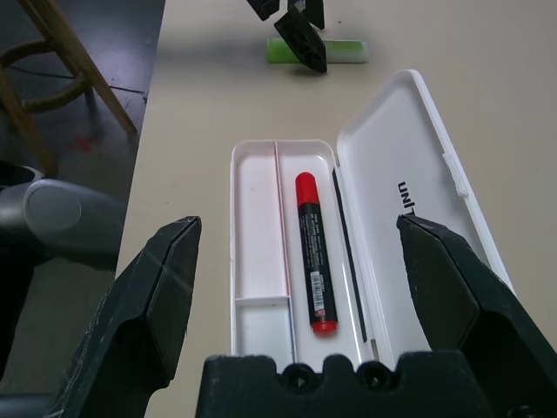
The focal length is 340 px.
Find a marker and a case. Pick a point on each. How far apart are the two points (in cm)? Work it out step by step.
Marker: at (324, 321), depth ≈ 21.5 cm
Case: at (399, 165), depth ≈ 23.0 cm
Difference across the image ≈ 11.3 cm
Depth difference = 23.0 - 21.5 = 1.5 cm
Distance = √(difference across the image² + depth difference²) = √(11.3² + 1.5²) = 11.4 cm
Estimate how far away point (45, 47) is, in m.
1.18
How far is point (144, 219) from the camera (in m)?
0.26
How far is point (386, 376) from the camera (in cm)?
6.0
